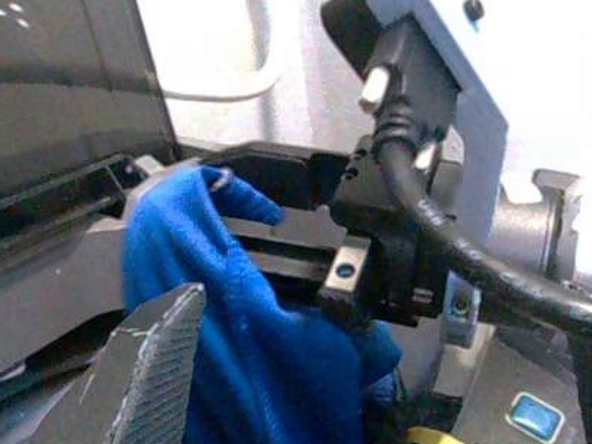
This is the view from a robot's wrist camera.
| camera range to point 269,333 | 20 centimeters |
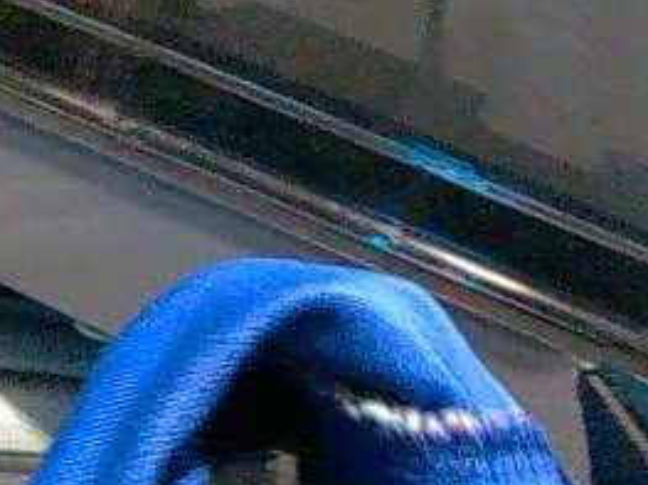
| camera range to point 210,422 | 8 centimeters |
